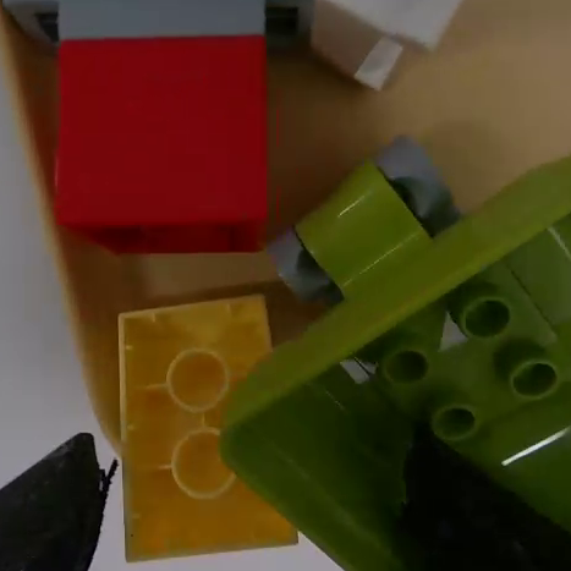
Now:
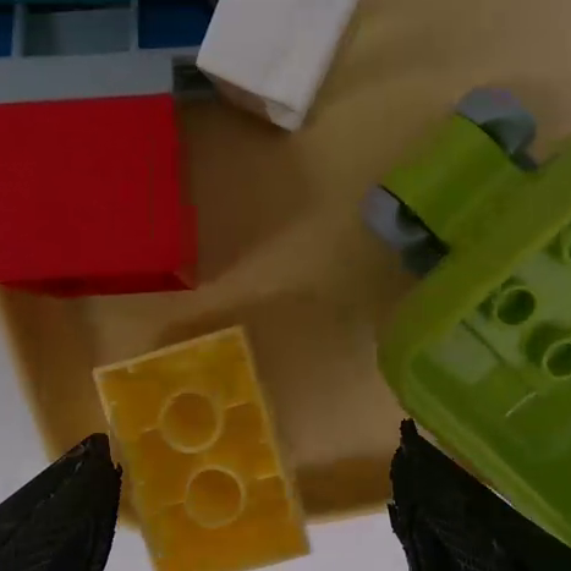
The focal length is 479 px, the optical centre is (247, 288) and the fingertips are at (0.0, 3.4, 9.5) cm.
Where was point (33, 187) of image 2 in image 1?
[112, 128]
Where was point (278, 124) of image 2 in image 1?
[361, 80]
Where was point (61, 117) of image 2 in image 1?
[146, 56]
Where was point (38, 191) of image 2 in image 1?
[117, 132]
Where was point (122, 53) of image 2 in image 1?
out of view
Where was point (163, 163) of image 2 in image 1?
[250, 108]
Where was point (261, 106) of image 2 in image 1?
[358, 53]
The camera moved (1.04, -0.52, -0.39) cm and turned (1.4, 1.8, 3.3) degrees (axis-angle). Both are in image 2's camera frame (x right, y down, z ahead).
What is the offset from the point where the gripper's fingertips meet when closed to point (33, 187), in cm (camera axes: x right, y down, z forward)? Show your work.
Same point in image 1: (112, 128)
Lens distortion: small
Corrected for the turn = (112, 128) rotated by (-1.4, -1.8, -3.3) degrees = (88, 148)
Disparity in x = 88 − 33 = 55 px
Pixels from centre = 88 − 247 = -159 px
Depth = (focal length × move right − pixels from centre × move ahead) / disparity = (479 × 1.04 − (-159) × (-0.39)) / 55 = (498.16 − 62.01) / 55 = 436.15 / 55 = 7.9 cm
Right of the camera = (x − centre x) × depth / focal length = (33 − 247) × 7.9 / 479 = -3.5 cm
Down from the camera = (y − centre y) × depth / focal length = (187 − 288) × 7.9 / 479 = -1.7 cm
Offset = (right, down, depth) − fingertips = (-3.5, -1.7, 7.9) − (0.0, 3.4, 9.5) = (-3.5, -5.1, -1.6) cm
Is that point where the fingertips would close? no
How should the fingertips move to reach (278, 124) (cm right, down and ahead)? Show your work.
Same point in image 1: (361, 80)
Lens distortion: small
Corrected for the turn = (361, 80) rotated by (-1.4, -1.8, -3.3) degrees = (333, 89)
Disparity in x = 333 − 278 = 55 px
Pixels from centre = 333 − 247 = 86 px
Depth = (focal length × move right − pixels from centre × move ahead) / disparity = (479 × 1.04 − 86 × (-0.39)) / 55 = (498.16 − (-33.54)) / 55 = 531.7 / 55 = 9.7 cm
Right of the camera = (x − centre x) × depth / focal length = (278 − 247) × 9.7 / 479 = 0.6 cm
Down from the camera = (y − centre y) × depth / focal length = (124 − 288) × 9.7 / 479 = -3.3 cm
Offset = (right, down, depth) − fingertips = (0.6, -3.3, 9.7) − (0.0, 3.4, 9.5) = (0.6, -6.7, 0.2) cm
Is that point where the fingertips would close? no
